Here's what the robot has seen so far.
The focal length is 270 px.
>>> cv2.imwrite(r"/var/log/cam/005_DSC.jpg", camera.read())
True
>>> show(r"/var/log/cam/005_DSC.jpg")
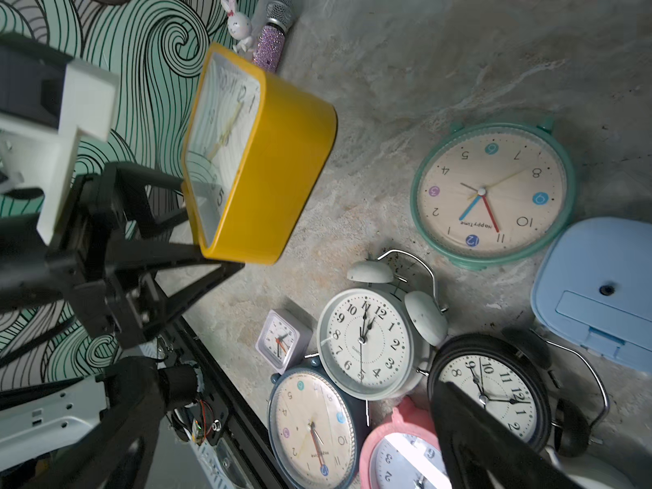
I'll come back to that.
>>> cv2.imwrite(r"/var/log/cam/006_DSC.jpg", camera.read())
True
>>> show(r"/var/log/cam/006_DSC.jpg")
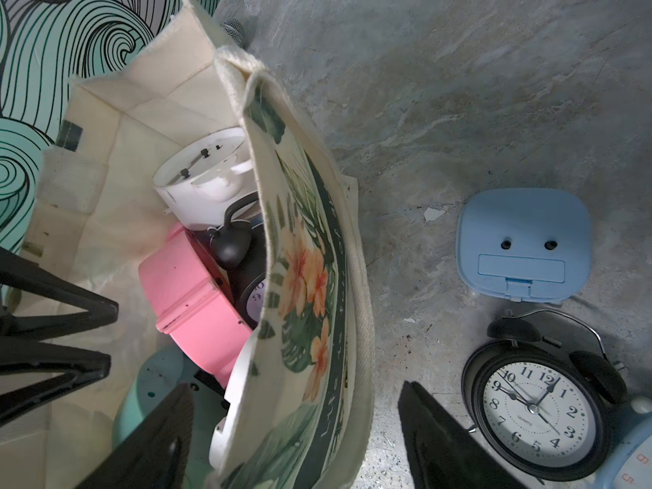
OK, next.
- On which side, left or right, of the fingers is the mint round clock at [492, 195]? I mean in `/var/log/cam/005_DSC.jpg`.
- Right.
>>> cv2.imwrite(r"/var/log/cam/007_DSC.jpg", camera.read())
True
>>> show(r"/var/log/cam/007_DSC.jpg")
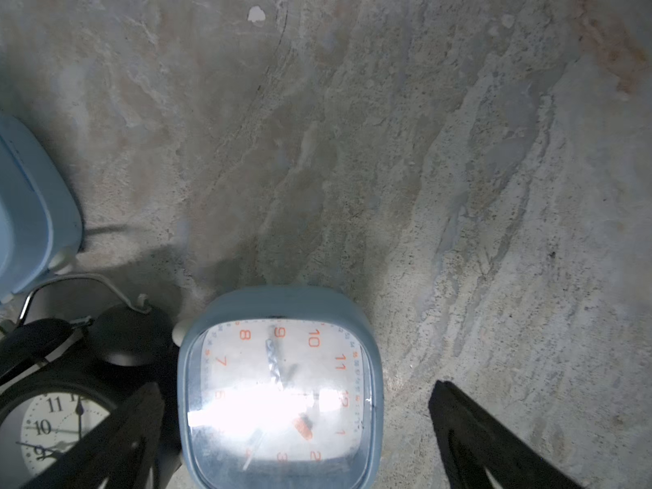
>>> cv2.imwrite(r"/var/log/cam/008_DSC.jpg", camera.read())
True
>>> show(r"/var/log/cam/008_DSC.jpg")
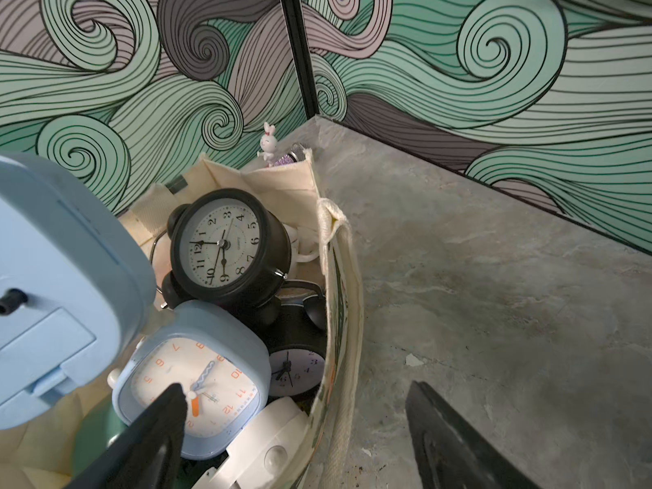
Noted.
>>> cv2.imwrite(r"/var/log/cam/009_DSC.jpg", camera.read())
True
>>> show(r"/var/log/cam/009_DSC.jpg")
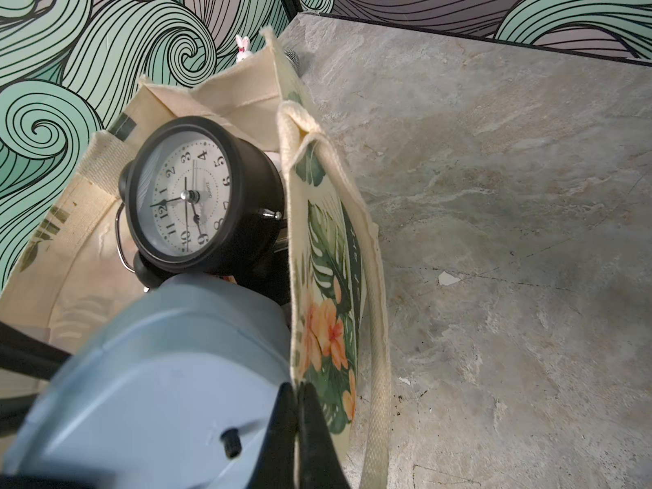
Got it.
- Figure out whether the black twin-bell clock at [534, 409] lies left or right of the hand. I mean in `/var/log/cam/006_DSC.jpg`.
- Right.
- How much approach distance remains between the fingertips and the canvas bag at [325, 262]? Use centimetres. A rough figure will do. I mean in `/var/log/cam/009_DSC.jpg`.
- 5 centimeters.
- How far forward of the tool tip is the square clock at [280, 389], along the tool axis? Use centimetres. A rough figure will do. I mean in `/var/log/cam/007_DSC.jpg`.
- 2 centimeters.
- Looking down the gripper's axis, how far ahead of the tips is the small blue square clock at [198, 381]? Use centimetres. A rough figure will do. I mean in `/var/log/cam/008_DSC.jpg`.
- 7 centimeters.
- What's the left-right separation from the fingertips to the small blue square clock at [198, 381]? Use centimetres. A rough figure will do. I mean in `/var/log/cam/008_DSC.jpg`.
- Left by 7 centimeters.
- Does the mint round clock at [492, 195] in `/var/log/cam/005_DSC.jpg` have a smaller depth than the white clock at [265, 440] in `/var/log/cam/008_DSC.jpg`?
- No.
